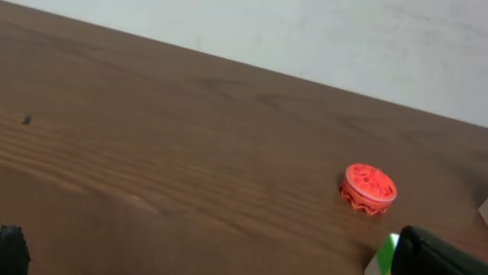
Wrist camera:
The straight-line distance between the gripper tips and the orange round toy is 32.6 cm.
